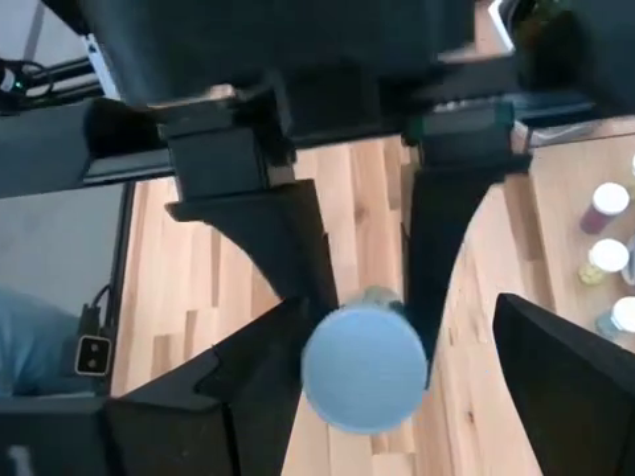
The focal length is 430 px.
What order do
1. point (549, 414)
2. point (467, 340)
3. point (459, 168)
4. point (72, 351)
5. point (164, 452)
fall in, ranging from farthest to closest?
point (72, 351)
point (467, 340)
point (459, 168)
point (549, 414)
point (164, 452)

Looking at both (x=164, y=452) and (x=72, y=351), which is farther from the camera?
(x=72, y=351)

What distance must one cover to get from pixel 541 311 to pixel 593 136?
448 mm

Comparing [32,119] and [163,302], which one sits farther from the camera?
[163,302]

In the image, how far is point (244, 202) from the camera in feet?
0.358

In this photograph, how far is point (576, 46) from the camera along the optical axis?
0.296 ft

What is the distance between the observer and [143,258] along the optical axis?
602mm

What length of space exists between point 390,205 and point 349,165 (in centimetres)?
8.0

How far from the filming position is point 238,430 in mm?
63

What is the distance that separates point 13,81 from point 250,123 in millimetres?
830

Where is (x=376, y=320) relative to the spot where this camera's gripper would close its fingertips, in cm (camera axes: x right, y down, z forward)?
(-1.0, -0.1, -1.7)

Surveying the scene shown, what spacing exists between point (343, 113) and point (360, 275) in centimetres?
39.4

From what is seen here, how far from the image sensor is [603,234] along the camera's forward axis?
0.376 m

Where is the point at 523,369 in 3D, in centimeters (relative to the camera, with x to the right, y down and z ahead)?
(4.3, 2.8, 8.5)

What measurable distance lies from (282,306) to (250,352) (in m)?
0.025

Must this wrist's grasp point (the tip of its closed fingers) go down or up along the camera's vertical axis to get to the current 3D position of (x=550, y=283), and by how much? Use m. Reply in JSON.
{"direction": "down", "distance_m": 0.024}

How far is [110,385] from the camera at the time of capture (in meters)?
0.551

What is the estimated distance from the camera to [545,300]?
16.38 inches

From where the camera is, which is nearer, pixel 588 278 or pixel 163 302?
pixel 588 278

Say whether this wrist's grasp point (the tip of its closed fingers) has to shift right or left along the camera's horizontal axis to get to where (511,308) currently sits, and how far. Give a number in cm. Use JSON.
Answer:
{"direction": "right", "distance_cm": 2.1}

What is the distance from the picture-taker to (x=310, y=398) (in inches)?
3.61

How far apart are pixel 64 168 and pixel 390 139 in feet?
1.538

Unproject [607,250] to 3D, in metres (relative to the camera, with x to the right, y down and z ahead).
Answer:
(0.231, 0.010, 0.316)

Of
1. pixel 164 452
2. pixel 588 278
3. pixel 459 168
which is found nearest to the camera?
pixel 164 452

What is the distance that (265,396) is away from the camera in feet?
0.239

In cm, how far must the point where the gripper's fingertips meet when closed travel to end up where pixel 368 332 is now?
2.1

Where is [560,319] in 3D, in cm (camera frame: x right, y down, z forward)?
(5.0, 1.7, 8.4)
